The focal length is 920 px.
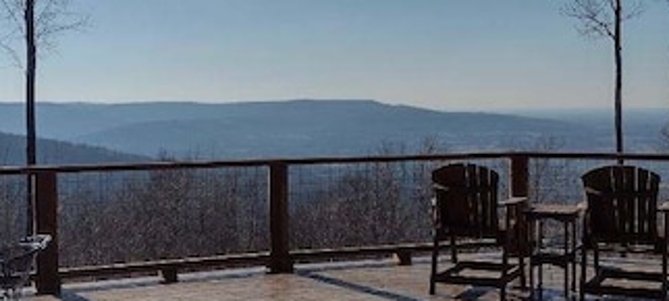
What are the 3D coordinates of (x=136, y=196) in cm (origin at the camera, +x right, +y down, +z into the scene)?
(-237, 55, 1094)

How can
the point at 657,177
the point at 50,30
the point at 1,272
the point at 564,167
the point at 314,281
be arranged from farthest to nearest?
the point at 50,30 > the point at 564,167 > the point at 314,281 > the point at 657,177 > the point at 1,272

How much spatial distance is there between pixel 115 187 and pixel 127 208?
2.86 m

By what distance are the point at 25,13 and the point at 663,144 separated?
11566mm

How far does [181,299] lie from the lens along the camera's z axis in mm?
6326

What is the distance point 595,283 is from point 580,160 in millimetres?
2041

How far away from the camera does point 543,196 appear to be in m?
9.47

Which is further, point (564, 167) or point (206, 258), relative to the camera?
point (564, 167)

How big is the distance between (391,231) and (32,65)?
18.4 feet

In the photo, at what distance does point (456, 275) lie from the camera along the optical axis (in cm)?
672

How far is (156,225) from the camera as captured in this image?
12.4 meters

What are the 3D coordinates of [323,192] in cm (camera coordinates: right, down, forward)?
(-11, 40, 877)

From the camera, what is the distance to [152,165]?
6.84 meters

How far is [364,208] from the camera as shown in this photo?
1169 centimetres

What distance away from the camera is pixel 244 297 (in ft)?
20.9

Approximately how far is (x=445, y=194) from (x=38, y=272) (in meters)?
2.95

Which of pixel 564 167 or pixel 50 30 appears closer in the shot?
pixel 564 167

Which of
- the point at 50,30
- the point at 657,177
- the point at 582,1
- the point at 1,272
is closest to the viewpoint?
the point at 1,272

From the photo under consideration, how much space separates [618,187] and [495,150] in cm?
219

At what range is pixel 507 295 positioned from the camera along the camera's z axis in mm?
6354

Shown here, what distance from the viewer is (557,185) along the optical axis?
9249 millimetres

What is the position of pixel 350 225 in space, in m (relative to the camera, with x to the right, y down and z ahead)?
(0.21, 1.00, 12.34)
